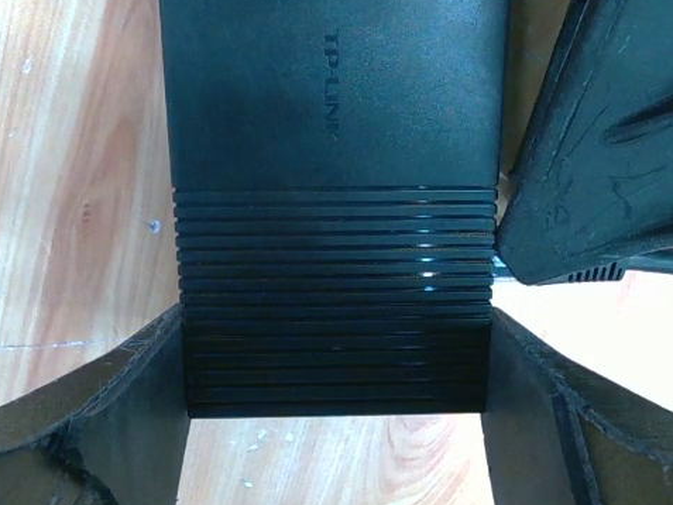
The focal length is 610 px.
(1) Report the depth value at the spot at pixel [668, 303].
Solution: I'd estimate 168 millimetres.
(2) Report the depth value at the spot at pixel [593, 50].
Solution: I'd estimate 96 millimetres.
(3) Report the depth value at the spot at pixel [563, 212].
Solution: I'd estimate 114 millimetres.
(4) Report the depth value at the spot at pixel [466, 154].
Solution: I'd estimate 118 millimetres.
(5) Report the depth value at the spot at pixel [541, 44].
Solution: I'd estimate 144 millimetres.
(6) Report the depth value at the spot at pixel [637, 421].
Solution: I'd estimate 81 millimetres.
